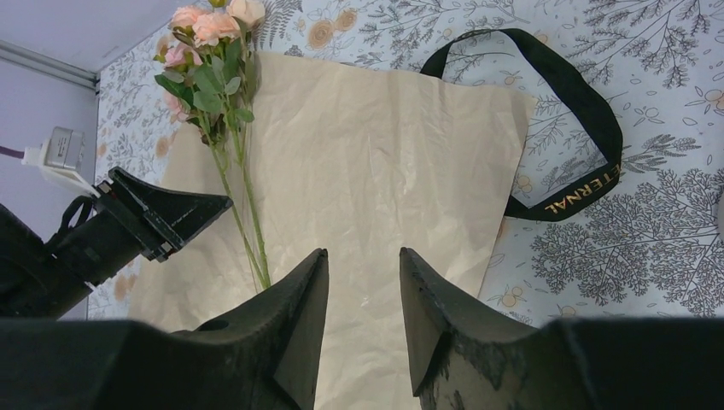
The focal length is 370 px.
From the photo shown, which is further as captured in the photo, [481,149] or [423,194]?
[423,194]

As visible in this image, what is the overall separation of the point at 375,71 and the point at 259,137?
0.19 m

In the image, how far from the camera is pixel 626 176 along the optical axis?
289 millimetres

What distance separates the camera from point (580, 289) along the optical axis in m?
0.30

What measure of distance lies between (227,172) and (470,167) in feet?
1.16

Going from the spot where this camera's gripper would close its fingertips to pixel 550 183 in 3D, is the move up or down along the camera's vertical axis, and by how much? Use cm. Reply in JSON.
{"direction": "up", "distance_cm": 4.1}

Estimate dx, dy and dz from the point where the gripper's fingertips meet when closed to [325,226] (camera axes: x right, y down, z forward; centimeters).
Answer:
(-4.5, 0.2, 28.0)

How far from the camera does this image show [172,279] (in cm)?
56.3

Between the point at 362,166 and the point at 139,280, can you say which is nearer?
the point at 362,166

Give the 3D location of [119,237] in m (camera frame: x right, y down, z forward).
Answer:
(-0.235, 0.027, 0.349)

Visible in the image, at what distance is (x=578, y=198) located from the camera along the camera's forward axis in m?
0.29

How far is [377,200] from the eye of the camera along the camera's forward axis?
0.39 metres

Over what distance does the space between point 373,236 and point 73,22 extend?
0.74 m

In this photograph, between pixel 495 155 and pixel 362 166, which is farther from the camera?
pixel 362 166

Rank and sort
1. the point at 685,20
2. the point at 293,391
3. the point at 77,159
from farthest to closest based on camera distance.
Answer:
the point at 77,159 → the point at 685,20 → the point at 293,391

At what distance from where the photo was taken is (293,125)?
1.569 ft

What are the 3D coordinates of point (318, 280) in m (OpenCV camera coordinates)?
(-0.014, 0.021, 0.111)

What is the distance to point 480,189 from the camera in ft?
1.08

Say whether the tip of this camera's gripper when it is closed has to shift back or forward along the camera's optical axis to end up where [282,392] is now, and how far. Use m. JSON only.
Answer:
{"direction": "back", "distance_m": 0.080}

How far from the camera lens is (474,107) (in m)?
0.35

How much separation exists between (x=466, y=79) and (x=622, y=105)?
0.14 m

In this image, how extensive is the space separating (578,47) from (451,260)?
0.22m

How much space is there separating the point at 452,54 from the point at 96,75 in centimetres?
87.9

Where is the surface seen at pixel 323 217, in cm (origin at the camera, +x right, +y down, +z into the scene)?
(-4.9, 0.9, 43.2)

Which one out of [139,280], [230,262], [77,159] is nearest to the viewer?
[77,159]

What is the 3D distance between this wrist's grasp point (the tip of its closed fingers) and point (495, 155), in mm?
226

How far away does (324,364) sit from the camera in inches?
16.15
